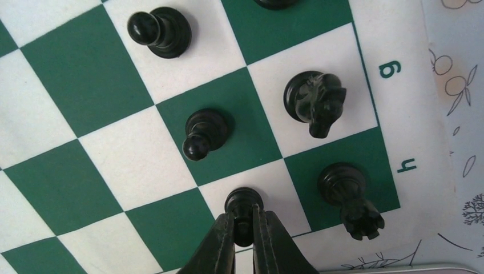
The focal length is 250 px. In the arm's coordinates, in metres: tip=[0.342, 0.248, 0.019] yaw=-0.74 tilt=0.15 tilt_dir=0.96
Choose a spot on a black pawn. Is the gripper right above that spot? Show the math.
Black pawn: at (244, 202)
Where the gripper would land: (248, 226)
Error right in the image ≈ -0.001 m
Error up in the image ≈ 0.007 m
Image right, in the arm's axes = (cos(yaw), sin(yaw)) = (cos(-0.74), sin(-0.74)) = (0.738, -0.674)
Image up, in the arm's axes = (-sin(yaw), cos(yaw)) = (0.674, 0.738)
Move = error right * image right + error up * image up = -0.001 * (0.738, -0.674) + 0.007 * (0.674, 0.738) = (0.004, 0.006) m
Goal = tip + move = (0.342, 0.248) + (0.004, 0.006) = (0.346, 0.254) m
Distance to move = sqrt(0.004^2 + 0.006^2) = 0.007 m
Lined up (within 0.02 m)? 0.007 < 0.02, so yes
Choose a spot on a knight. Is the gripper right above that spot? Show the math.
Knight: at (315, 101)
Where the gripper would land: (248, 226)
Error right in the image ≈ 0.019 m
Error up in the image ≈ 0.051 m
Image right, in the arm's axes = (cos(yaw), sin(yaw)) = (cos(-0.74), sin(-0.74)) = (0.738, -0.674)
Image up, in the arm's axes = (-sin(yaw), cos(yaw)) = (0.674, 0.738)
Move = error right * image right + error up * image up = 0.019 * (0.738, -0.674) + 0.051 * (0.674, 0.738) = (0.048, 0.025) m
Goal = tip + move = (0.342, 0.248) + (0.048, 0.025) = (0.390, 0.273) m
Distance to move = sqrt(0.048^2 + 0.025^2) = 0.054 m
Lined up (within 0.02 m)? 0.054 >= 0.02, so no
